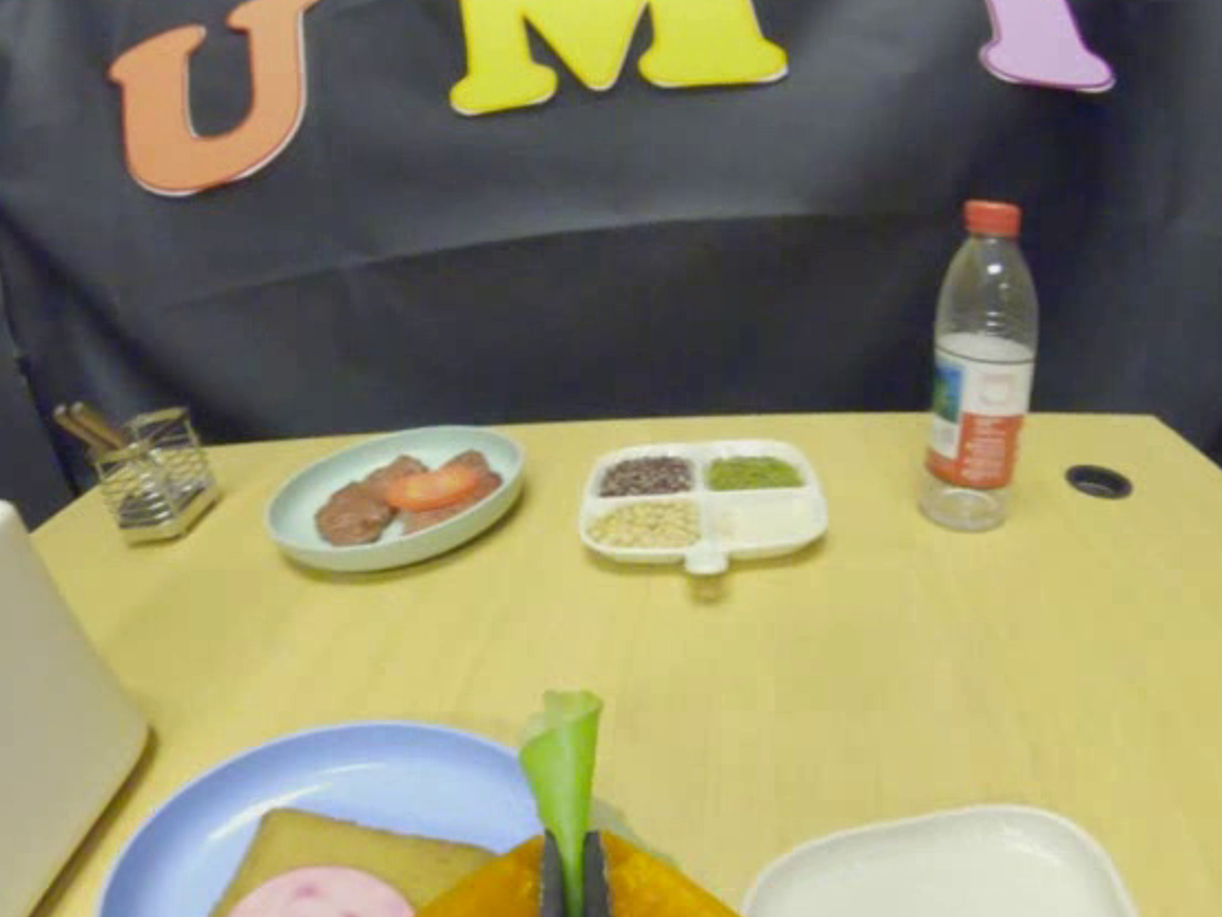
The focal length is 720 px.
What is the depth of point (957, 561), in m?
0.398
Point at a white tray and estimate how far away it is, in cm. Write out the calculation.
Location: (762, 523)
Opposite edges: (578, 514), (823, 501)
Span in the image = √((823 - 578)² + (514 - 501)²) = 245 px
Real span ≈ 16.4 cm
Distance = focal length · real span / span in the image = 720 · 16.4 / 245 = 48.2 cm
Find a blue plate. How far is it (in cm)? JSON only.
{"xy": [417, 778], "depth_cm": 27.6}
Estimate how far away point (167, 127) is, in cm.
62.8
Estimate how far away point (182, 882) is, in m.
0.220
